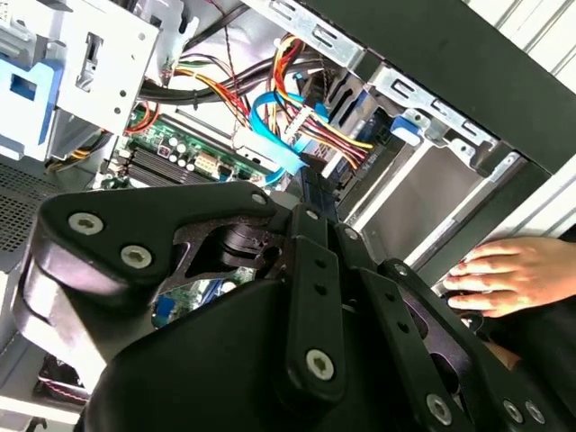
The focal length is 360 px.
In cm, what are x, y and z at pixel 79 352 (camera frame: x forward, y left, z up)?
(6.7, 3.9, -2.6)

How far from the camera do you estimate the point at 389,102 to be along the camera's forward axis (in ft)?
0.674

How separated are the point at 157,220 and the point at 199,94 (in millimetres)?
224

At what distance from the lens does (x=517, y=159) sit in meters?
0.199

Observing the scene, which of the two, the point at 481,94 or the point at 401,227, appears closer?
the point at 481,94

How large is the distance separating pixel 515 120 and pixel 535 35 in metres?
0.211

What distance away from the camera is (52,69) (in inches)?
6.39

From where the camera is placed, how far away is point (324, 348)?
68 millimetres

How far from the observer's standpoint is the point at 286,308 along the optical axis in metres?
0.078

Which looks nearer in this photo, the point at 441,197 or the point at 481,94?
the point at 481,94

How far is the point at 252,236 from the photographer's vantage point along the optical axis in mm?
112

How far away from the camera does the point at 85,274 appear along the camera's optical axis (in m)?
0.065

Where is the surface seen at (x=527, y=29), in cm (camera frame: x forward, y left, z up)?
(31.8, -21.7, 16.7)

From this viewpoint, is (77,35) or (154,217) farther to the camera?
(77,35)

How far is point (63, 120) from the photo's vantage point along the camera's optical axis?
19.8 centimetres

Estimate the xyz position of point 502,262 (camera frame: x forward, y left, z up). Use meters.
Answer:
(0.427, -0.261, -0.058)

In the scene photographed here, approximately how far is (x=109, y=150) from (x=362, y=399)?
1.167ft

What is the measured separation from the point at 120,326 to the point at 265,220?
0.185ft

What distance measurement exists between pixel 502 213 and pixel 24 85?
0.267 m

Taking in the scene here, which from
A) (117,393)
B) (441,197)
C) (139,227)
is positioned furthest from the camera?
(441,197)

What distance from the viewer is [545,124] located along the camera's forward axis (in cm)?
18.2

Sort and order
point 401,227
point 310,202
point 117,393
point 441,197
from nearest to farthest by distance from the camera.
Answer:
point 117,393 < point 310,202 < point 441,197 < point 401,227

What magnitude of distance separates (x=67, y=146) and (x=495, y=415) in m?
0.242
